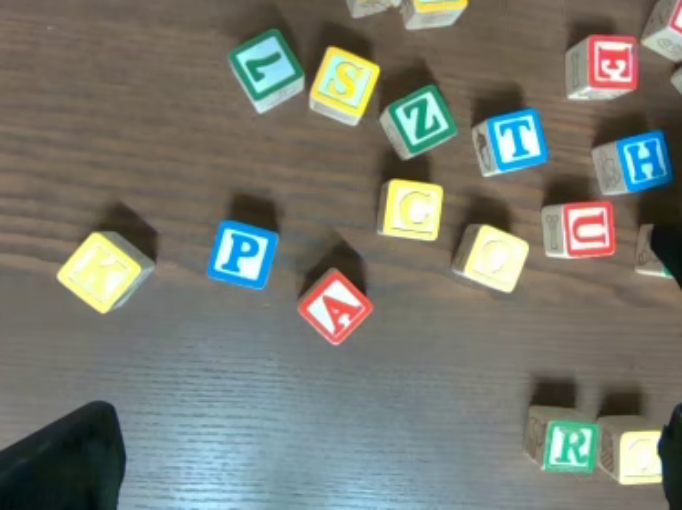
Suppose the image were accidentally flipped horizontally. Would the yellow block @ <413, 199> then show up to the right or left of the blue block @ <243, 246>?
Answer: Left.
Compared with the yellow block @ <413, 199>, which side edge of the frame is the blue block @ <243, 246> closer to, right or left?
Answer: Left.
